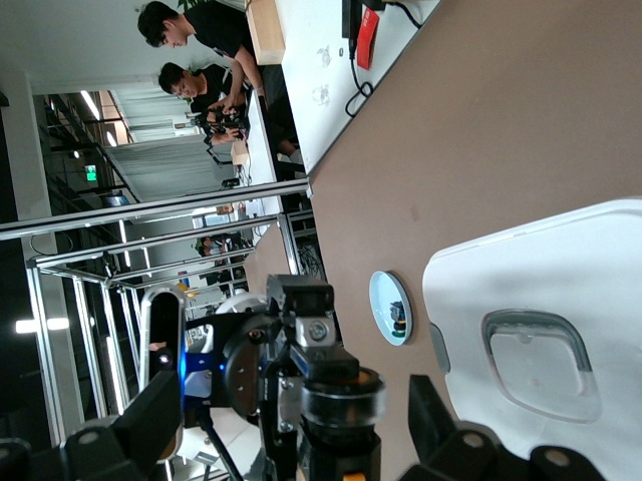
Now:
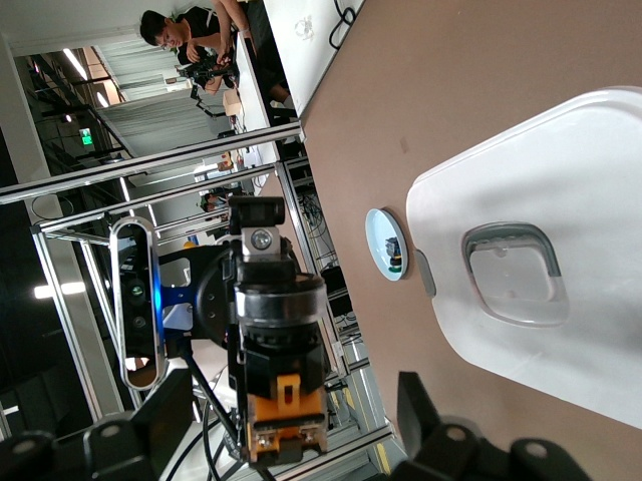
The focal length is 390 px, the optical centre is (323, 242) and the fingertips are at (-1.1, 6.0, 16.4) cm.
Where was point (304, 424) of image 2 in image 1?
out of view
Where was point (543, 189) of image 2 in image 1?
[573, 284]
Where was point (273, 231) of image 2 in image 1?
[328, 323]
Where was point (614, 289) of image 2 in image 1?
out of view
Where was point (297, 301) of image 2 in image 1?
[361, 402]
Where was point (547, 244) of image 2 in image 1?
[576, 337]
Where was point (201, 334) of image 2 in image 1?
[220, 403]
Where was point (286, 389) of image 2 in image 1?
out of view
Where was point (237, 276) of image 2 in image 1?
[298, 368]
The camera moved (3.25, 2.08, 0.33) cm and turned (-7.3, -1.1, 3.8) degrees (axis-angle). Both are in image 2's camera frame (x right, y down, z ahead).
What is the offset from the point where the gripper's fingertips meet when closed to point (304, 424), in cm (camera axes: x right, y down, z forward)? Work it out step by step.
In image 1: out of view, so can't triangulate
Depth ~ 16.4 cm
Right of the camera = (x - centre x) * depth / focal length = (304 - 323) * 16.4 / 390 = -0.8 cm
Down from the camera = (y - centre y) * depth / focal length = (424 - 242) * 16.4 / 390 = 7.7 cm
From the fingertips = (right, down, depth) - fingertips = (-0.8, 7.7, 16.4) - (-1.1, 6.0, 16.4) = (0.3, 1.7, 0.0) cm
Between the fingers? maybe
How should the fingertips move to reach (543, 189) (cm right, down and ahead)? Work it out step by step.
In image 1: (573, 284)
Lens distortion: small
Without the rotation = (573, 284) rotated by (7.3, 1.1, -3.8) degrees = (584, 217)
Parallax in x = 584 - 543 = 41 px
Pixels from centre = 584 - 323 = 261 px
Depth = (focal length * move right - pixels from centre * move ahead) / parallax = (390 * 3.25 - 261 * 0.33) / 41 = (1267.5 - 86.13) / 41 = 1181.37 / 41 = 28.8 cm
Right of the camera ~ 16.4 cm
Down from the camera ~ -3.9 cm
From the fingertips = (right, down, depth) - fingertips = (16.4, -3.9, 28.8) - (-1.1, 6.0, 16.4) = (17.5, -9.9, 12.4) cm
Between the fingers? no
